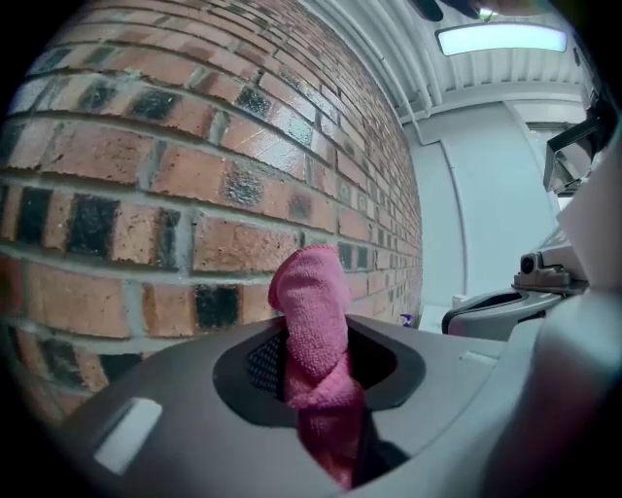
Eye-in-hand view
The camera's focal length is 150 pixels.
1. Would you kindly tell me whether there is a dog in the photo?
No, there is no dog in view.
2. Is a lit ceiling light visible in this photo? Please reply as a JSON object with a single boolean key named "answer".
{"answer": true}
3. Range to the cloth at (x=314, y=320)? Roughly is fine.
I'd say 8cm.
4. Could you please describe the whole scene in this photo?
A fisheye view shows a pink cloth bunched up in a dark opening on a grey surface, beside a wall of red and dark bricks. Further back there are pale walls, a white ribbed ceiling with a bright light, and some grey and black equipment on the right.
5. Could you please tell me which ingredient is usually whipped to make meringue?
Egg whites, usually with sugar
